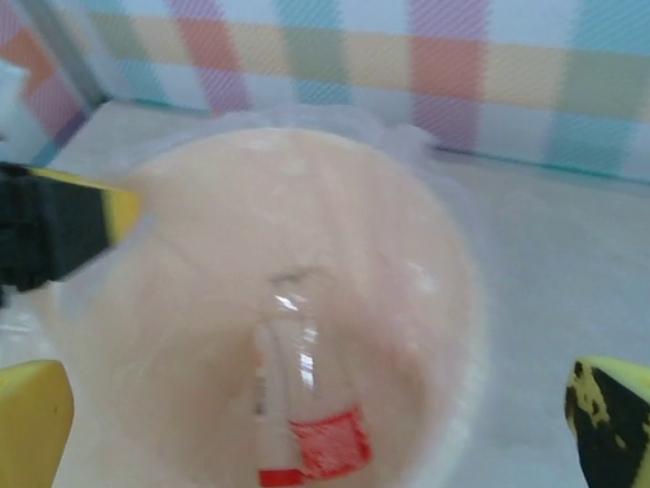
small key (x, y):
Small key not visible
